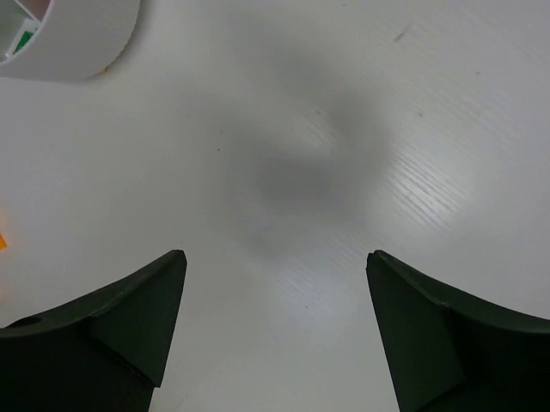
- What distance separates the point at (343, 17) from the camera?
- 24.4 cm or so.
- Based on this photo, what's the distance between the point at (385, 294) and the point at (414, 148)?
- Close to 16.6 cm.
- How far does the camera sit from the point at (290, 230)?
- I'd say 29.1 cm.
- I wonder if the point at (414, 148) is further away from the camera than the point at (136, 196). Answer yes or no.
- no
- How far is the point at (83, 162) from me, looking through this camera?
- 31.0 cm, roughly.
